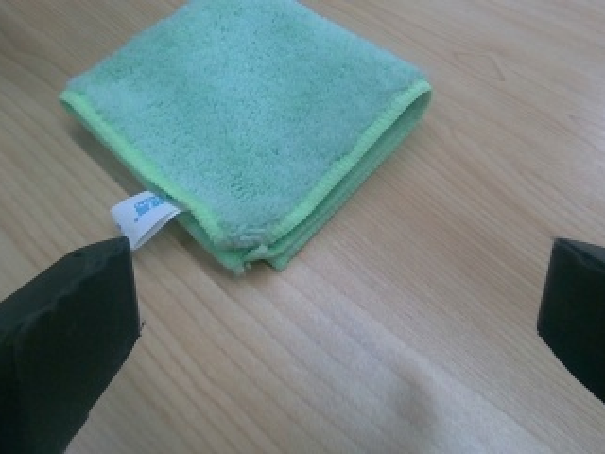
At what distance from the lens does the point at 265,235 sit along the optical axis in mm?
155

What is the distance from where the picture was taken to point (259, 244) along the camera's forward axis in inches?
6.11

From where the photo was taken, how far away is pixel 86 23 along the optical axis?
24.4 centimetres

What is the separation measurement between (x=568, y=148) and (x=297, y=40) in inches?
5.54

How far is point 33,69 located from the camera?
22.5 centimetres

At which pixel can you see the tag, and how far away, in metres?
[140, 216], 0.156 metres

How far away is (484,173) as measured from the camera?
0.19 m

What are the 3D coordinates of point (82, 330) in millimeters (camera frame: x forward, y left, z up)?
(68, 37, -17)

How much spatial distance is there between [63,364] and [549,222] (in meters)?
0.18

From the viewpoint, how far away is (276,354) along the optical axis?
15.0 cm

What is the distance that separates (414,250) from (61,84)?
0.20 m

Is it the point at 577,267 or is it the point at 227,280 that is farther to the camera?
the point at 227,280

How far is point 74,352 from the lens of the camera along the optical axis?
6.6cm

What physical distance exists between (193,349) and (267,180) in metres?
0.07

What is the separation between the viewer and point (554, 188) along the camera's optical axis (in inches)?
7.33

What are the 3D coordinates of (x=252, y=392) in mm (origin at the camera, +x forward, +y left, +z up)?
(144, 18, -58)

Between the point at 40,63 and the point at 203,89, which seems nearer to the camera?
the point at 203,89

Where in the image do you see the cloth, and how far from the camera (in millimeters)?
[244, 114], 182 millimeters

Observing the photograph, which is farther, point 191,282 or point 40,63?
point 40,63
